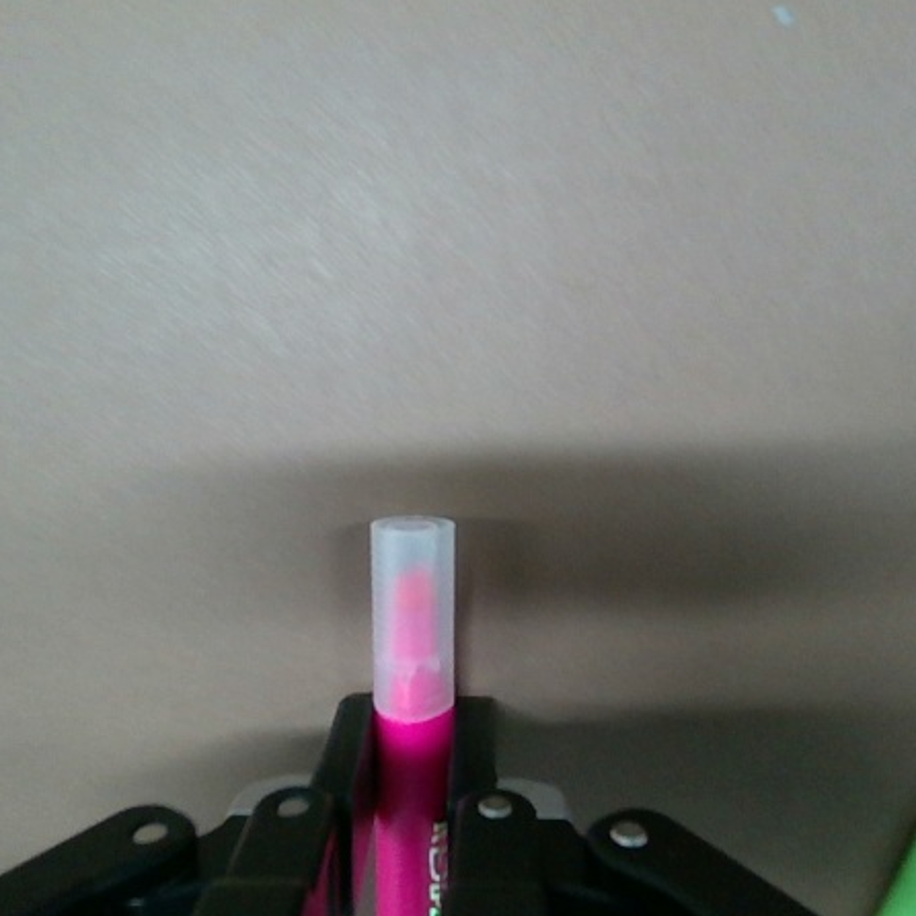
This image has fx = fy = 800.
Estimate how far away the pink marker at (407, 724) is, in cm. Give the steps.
Physical size ≈ 1.4 cm
Endpoints: (375, 725), (451, 724)
Size in pixels = √((451 - 375)² + (725 - 724)²) = 76 px
Distance = focal length × physical size / size in pixels = 800 × 1.4 / 76 = 14.7 cm
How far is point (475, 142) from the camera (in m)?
0.144
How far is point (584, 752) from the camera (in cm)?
15.5
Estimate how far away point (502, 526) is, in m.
0.151
